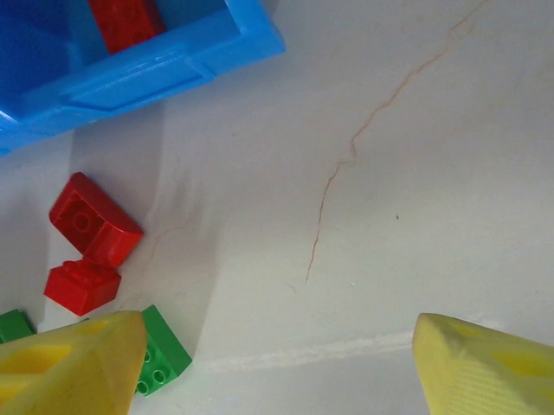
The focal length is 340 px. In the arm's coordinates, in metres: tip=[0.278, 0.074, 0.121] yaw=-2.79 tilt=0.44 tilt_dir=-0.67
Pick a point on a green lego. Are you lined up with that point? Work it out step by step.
Green lego: pixel (160, 360)
Going straight down, the gripper lands at: (324, 248)
Error right in the image ≈ -0.101 m
Error up in the image ≈ -0.075 m
Image right, in the arm's axes = (cos(yaw), sin(yaw)) = (cos(-2.79), sin(-2.79)) = (-0.939, -0.344)
Image up, in the arm's axes = (-sin(yaw), cos(yaw)) = (0.344, -0.939)
Move = error right * image right + error up * image up = -0.101 * (-0.939, -0.344) + (-0.075) * (0.344, -0.939) = (0.069, 0.105) m
New position = tip + move = (0.278, 0.074) + (0.069, 0.105) = (0.347, 0.179) m
Distance to move = sqrt(0.069^2 + 0.105^2) = 0.126 m
Lined up (within 0.02 m)? 0.126 >= 0.02, so no
